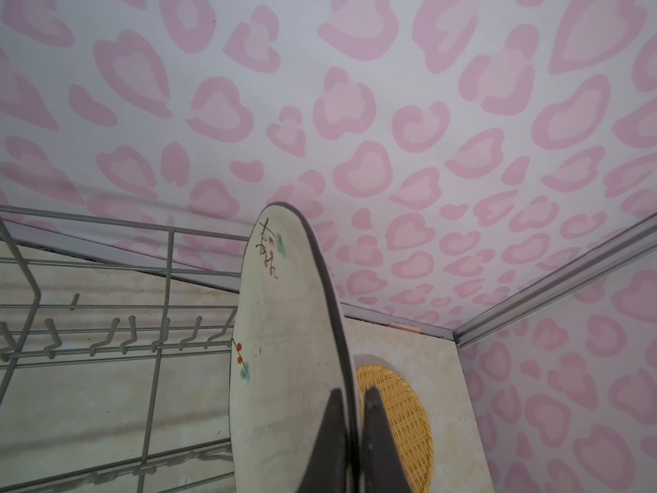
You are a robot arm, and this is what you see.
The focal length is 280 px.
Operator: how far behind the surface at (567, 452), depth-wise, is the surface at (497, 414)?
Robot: Around 0.114 metres deeper.
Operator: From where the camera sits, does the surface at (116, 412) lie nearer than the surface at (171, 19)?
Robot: nope
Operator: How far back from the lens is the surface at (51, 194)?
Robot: Close to 0.356 metres.
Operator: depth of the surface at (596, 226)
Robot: The surface at (596, 226) sits about 0.374 metres away.
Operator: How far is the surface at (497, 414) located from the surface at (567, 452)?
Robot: It comes to 0.122 metres.
